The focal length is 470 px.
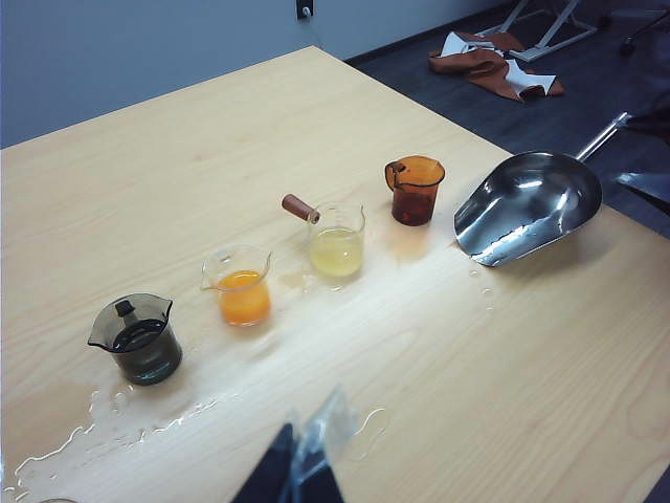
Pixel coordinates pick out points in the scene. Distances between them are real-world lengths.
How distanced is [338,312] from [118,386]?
20.7 centimetres

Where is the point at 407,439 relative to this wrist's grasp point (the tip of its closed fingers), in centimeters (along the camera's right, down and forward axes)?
(6.1, 11.3, 29.1)

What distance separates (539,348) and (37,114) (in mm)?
1831

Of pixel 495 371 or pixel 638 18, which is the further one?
pixel 638 18

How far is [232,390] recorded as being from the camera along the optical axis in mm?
415

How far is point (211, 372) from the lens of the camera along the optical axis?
42.7cm

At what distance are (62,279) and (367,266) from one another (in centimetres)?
32.2

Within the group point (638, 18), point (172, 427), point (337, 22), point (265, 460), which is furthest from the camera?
point (638, 18)

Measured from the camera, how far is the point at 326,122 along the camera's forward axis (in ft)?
2.363

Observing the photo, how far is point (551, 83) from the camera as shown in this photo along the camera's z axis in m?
2.377

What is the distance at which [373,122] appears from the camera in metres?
0.721

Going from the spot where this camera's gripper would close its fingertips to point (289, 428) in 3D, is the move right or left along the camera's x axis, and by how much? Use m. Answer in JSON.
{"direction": "left", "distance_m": 0.036}

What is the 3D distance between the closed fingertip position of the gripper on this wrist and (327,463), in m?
0.305

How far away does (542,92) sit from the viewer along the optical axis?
2369 millimetres

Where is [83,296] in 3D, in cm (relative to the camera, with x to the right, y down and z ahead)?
(-26.5, 4.4, 48.6)

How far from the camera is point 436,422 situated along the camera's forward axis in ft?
1.298

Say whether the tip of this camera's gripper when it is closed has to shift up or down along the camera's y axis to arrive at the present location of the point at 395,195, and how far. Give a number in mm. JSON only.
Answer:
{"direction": "up", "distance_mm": 105}

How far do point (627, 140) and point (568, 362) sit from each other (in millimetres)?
1984

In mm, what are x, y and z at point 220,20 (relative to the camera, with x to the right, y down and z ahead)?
(-493, -927, 1906)

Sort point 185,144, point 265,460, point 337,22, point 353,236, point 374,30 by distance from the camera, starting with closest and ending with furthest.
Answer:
point 265,460 < point 353,236 < point 185,144 < point 337,22 < point 374,30

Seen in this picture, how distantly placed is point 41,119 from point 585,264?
1825 mm

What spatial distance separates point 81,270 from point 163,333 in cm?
18.7

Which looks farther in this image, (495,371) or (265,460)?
(495,371)

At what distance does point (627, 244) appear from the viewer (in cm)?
54.3

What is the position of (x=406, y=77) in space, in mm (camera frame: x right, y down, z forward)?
(330, -925, 2507)

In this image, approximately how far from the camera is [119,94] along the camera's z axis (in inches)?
71.07
